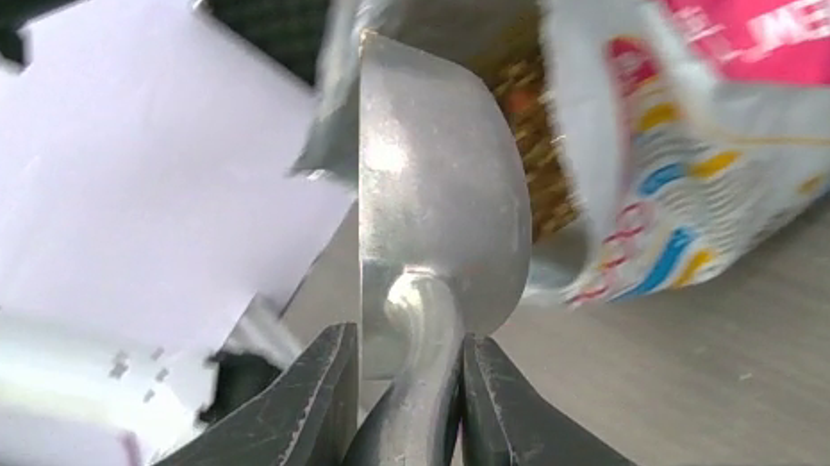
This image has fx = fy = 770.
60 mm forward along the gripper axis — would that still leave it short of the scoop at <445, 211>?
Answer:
No
